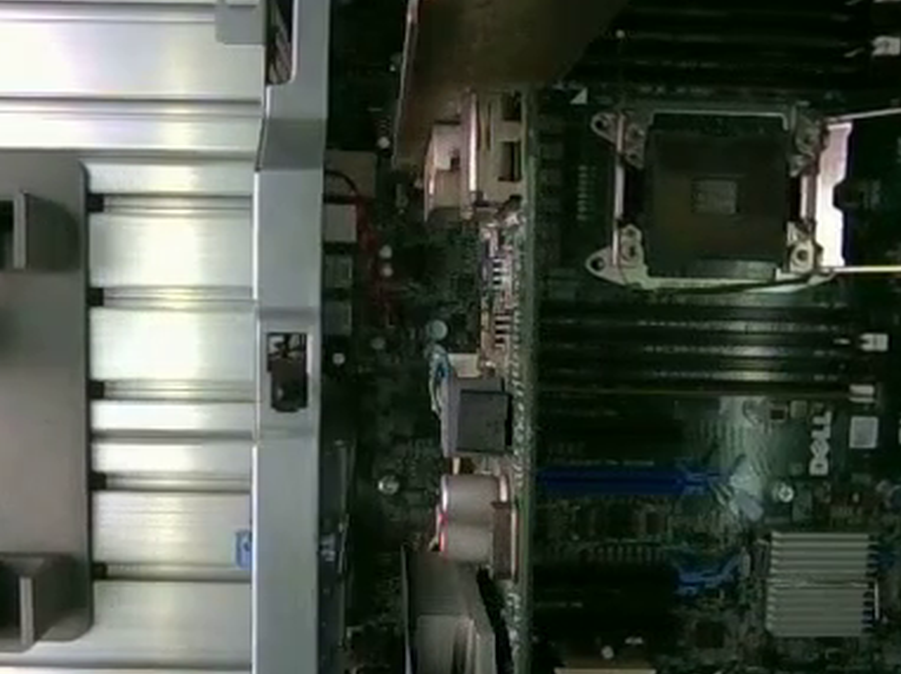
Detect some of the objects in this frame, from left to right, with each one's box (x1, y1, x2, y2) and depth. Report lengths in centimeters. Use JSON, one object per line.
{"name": "blue plastic part", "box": [538, 464, 724, 497], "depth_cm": 37.9}
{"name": "blue plastic part", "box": [675, 551, 741, 599], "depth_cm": 38.4}
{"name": "silver heat sink", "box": [764, 530, 875, 639], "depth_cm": 38.1}

